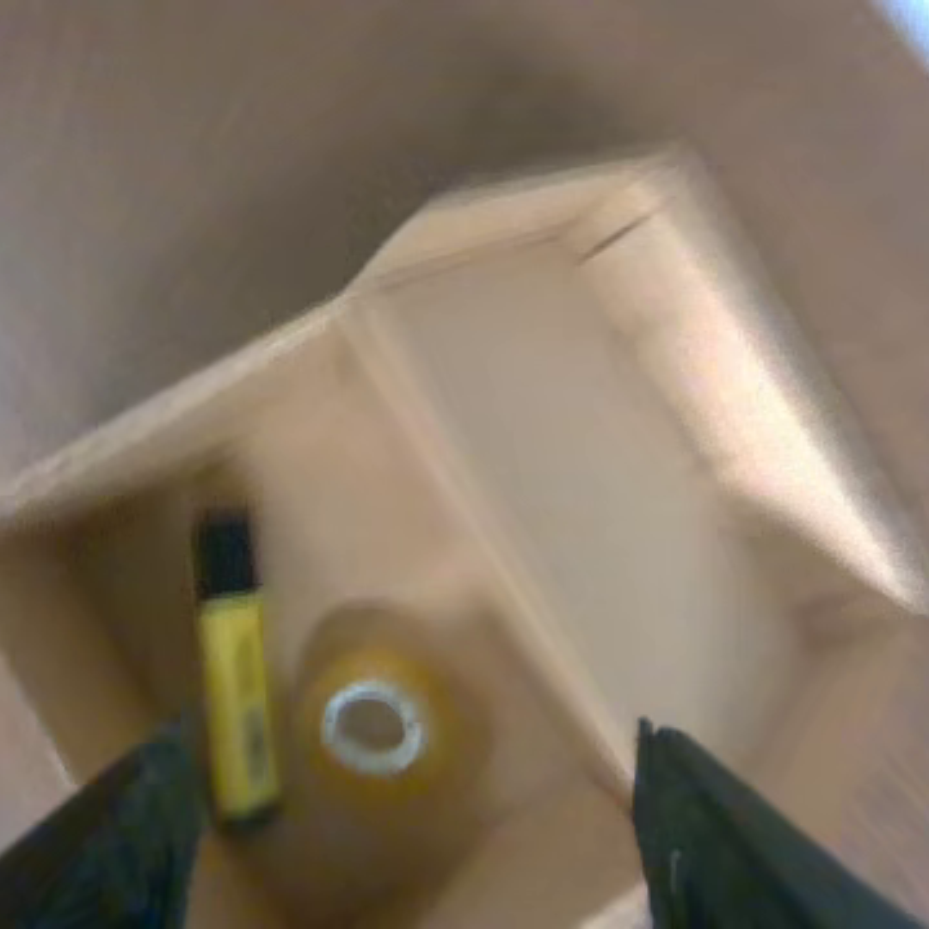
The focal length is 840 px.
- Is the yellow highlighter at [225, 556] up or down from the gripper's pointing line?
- It's down in the gripper's frame.
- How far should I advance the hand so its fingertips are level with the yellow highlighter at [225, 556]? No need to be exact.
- Close to 19 centimeters.
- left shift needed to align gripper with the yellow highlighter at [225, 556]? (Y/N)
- Y
